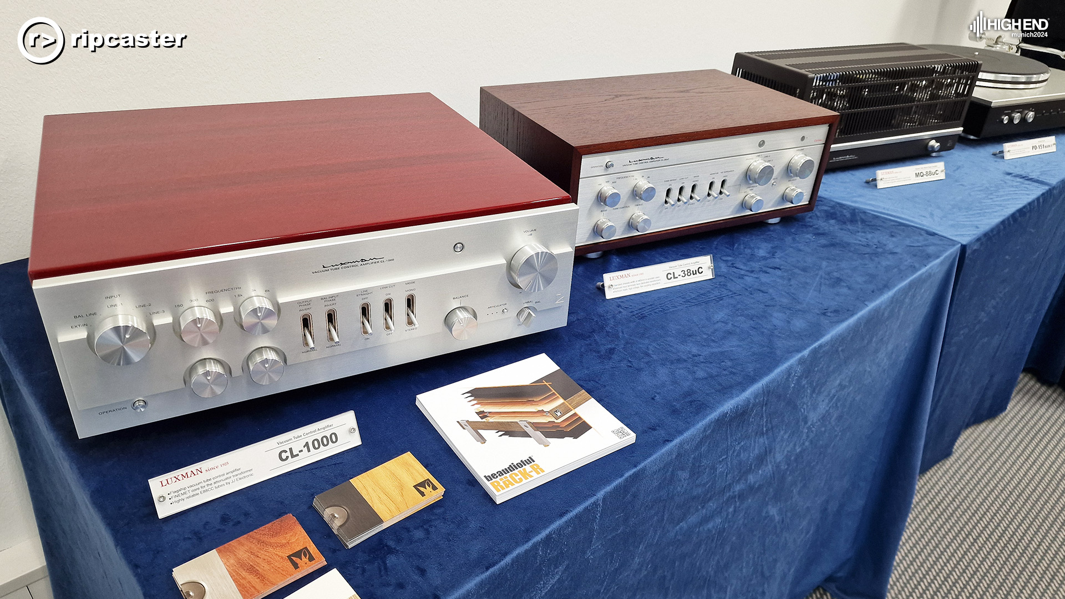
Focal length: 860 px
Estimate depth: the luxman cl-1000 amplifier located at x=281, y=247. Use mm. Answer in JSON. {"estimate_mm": 611}
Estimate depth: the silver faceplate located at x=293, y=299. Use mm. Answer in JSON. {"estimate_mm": 628}
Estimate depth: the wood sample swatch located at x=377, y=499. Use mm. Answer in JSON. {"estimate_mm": 612}
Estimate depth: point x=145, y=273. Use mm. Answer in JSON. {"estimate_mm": 567}
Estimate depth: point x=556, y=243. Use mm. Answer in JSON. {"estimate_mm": 727}
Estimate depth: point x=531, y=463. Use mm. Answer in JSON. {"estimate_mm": 647}
